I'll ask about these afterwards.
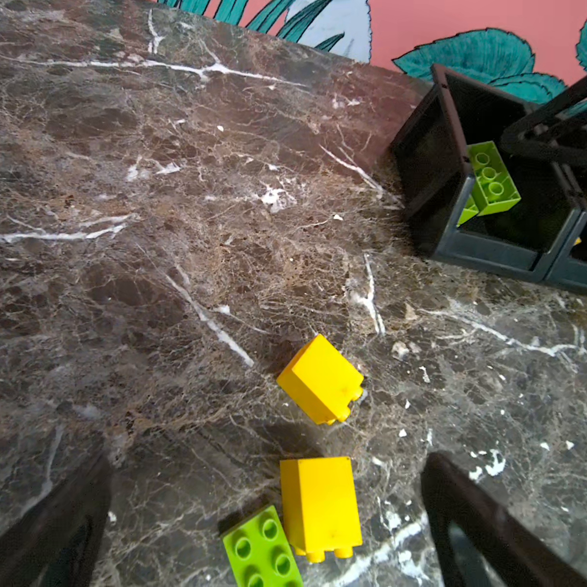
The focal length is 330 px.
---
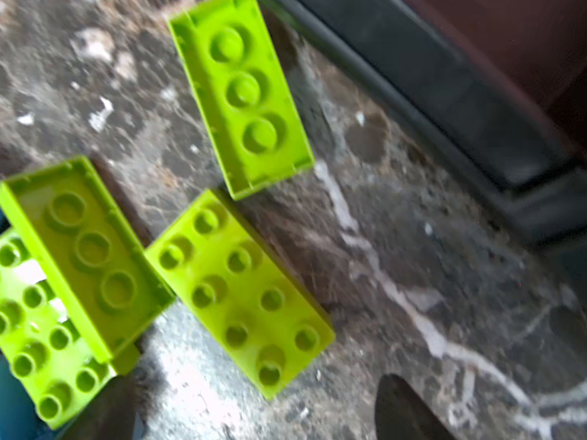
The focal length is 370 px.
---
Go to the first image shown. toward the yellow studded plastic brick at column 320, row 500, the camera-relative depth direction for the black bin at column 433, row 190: closer
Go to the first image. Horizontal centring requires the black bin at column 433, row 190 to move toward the left.
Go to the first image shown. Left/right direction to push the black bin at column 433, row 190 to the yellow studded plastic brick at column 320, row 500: left.
